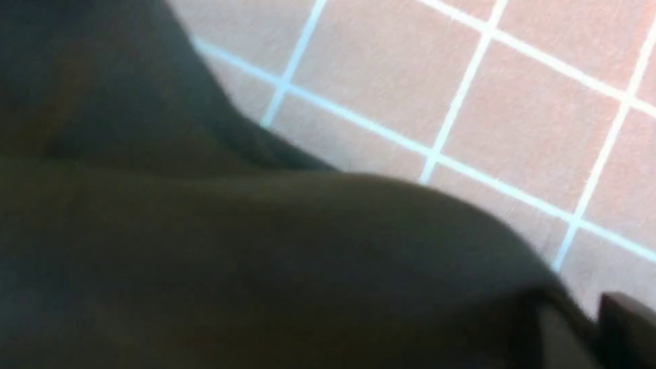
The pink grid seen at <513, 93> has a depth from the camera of 0.179m.
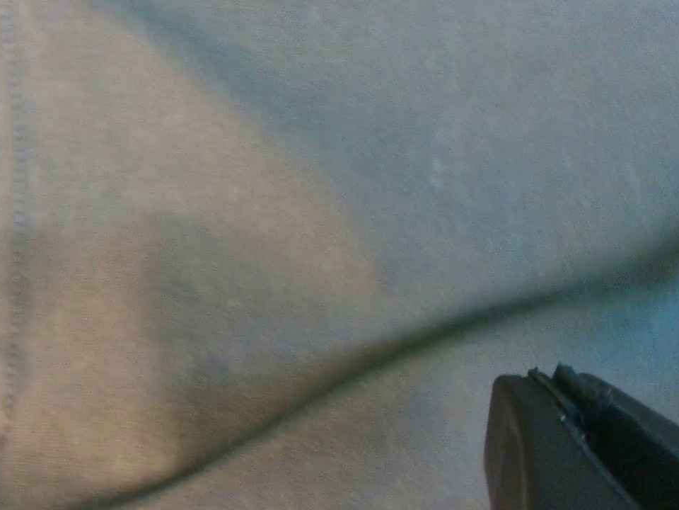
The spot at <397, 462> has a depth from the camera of 0.195m.
